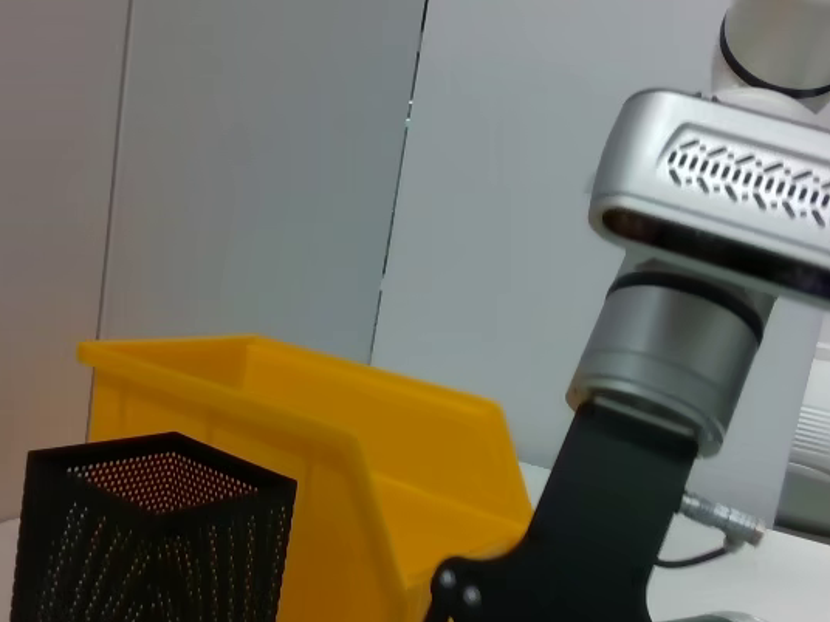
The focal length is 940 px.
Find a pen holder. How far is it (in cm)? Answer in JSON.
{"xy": [150, 591], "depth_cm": 31.2}
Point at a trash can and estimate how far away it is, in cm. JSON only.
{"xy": [336, 461], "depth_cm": 41.1}
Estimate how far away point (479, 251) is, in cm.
92.7
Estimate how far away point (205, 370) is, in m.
0.575
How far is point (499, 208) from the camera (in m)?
0.914
